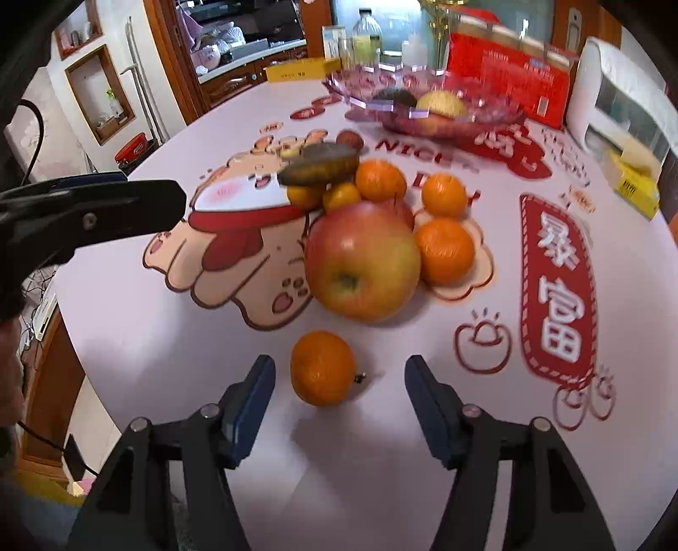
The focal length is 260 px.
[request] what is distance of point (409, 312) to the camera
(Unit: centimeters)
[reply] Approximately 16.9 cm
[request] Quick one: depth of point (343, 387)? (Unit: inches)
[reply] Approximately 4.8 in
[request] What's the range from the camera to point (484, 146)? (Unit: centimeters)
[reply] Approximately 27.5 cm
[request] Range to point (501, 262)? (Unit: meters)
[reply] Approximately 0.182 m
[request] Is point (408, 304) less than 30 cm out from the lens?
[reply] Yes
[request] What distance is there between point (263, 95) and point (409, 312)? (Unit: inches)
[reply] Approximately 23.0 in
